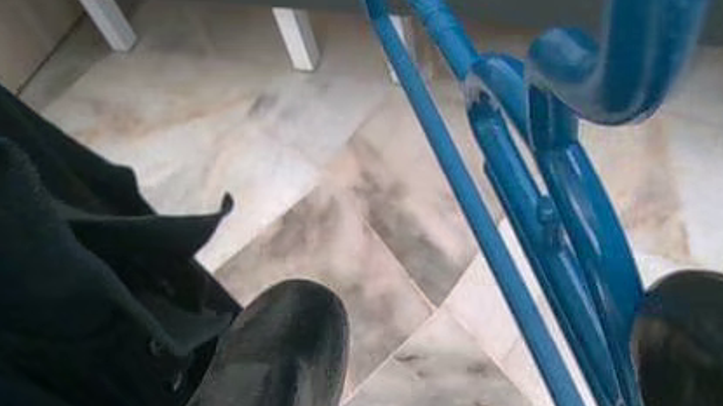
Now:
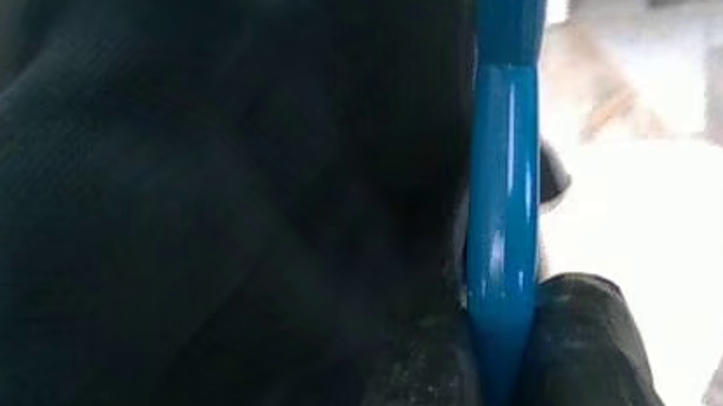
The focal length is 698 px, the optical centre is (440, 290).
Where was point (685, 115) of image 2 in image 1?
[716, 246]
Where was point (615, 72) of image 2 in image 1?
[670, 177]
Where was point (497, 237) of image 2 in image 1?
moved
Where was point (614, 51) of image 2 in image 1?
[681, 155]
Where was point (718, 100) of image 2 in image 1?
out of view
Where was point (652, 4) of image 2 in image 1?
out of view
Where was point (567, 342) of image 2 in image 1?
on the gripper
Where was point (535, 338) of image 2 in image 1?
on the gripper
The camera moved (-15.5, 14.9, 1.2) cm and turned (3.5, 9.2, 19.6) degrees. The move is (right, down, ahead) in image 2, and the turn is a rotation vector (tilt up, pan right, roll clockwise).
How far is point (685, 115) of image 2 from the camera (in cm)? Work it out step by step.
Same point in image 1: (716, 246)
Lens distortion: small
Without the rotation = (716, 246) rotated by (-3.5, -9.2, -19.6) degrees = (572, 222)
Parallax in x = 572 - 685 = -113 px
Pixels from centre = 572 - 440 = 132 px
Depth = (focal length * move right - pixels from centre * move ahead) / parallax = (698 * (-15.5) - 132 * 1.2) / (-113) = (-10819 - 158.4) / (-113) = -10977.4 / (-113) = 97.1 cm
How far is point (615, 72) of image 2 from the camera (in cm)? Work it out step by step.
Same point in image 1: (670, 177)
Lens distortion: small
Without the rotation = (670, 177) rotated by (-3.5, -9.2, -19.6) degrees = (510, 174)
Parallax in x = 510 - 615 = -105 px
Pixels from centre = 510 - 440 = 70 px
Depth = (focal length * move right - pixels from centre * move ahead) / parallax = (698 * (-15.5) - 70 * 1.2) / (-105) = (-10819 - 84) / (-105) = -10903 / (-105) = 103.8 cm
